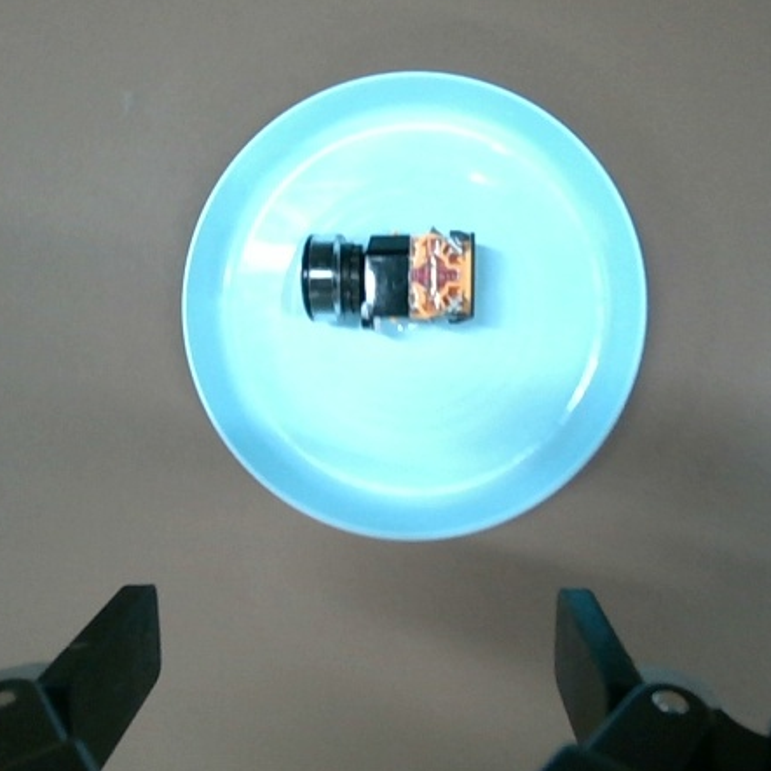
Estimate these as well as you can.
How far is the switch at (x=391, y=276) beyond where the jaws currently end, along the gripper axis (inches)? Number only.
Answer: 4.0
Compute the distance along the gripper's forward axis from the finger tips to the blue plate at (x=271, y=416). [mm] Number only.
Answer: 127
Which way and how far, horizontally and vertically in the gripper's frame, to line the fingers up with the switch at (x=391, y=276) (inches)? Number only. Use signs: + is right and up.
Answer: (0.3, 3.5)
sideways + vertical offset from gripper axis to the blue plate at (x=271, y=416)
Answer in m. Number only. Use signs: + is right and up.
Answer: (-0.045, 0.032)
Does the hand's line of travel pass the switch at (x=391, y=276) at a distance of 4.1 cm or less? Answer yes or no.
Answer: no
